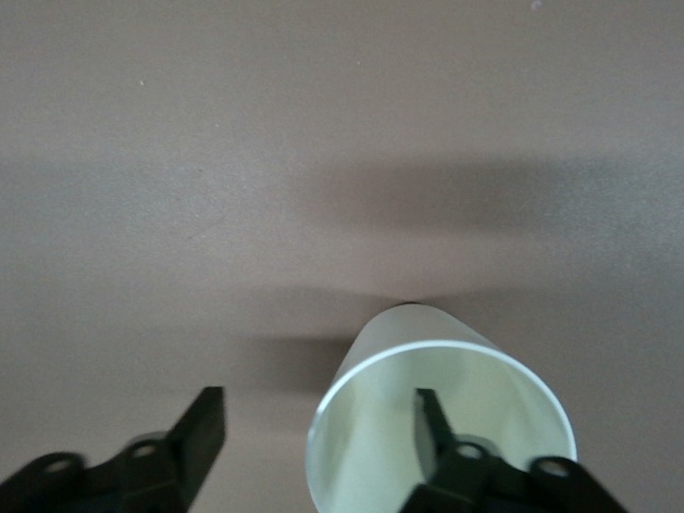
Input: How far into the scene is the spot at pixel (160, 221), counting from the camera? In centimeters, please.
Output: 20.1 cm
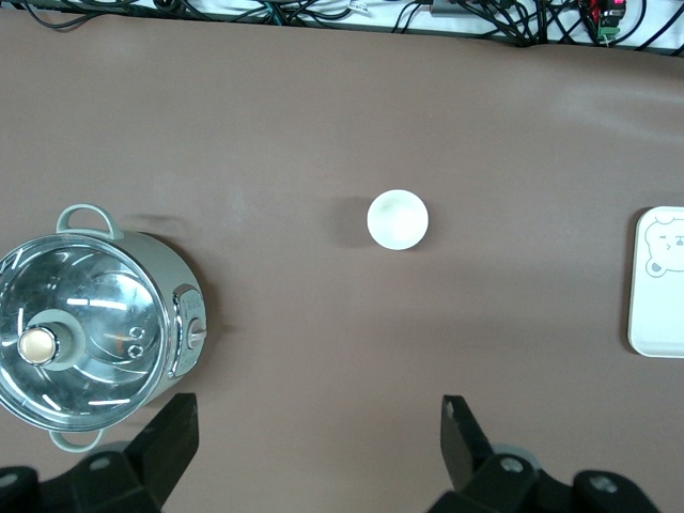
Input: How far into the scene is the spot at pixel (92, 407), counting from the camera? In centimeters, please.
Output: 53.0 cm
